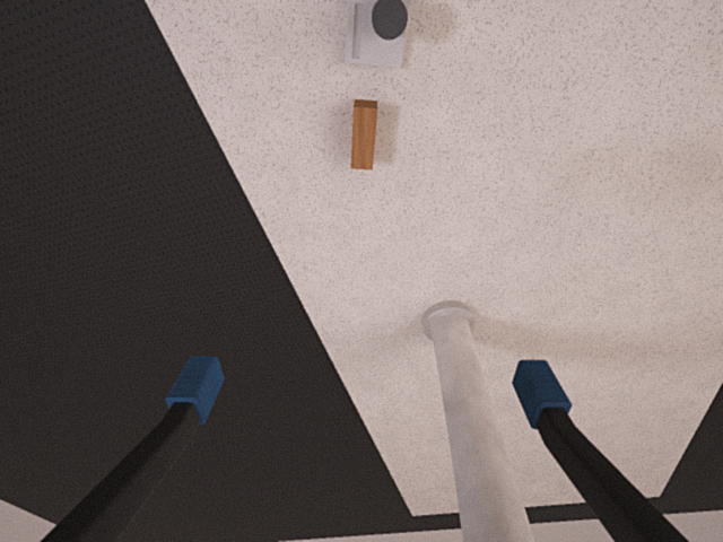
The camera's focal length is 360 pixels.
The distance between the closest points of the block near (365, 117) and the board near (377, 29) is 1.4 in.
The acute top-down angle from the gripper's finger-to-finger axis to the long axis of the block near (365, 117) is 86 deg.
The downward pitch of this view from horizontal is 52 deg.
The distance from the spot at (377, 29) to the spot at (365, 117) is 3.6 in.
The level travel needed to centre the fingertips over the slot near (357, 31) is 3.1 in.
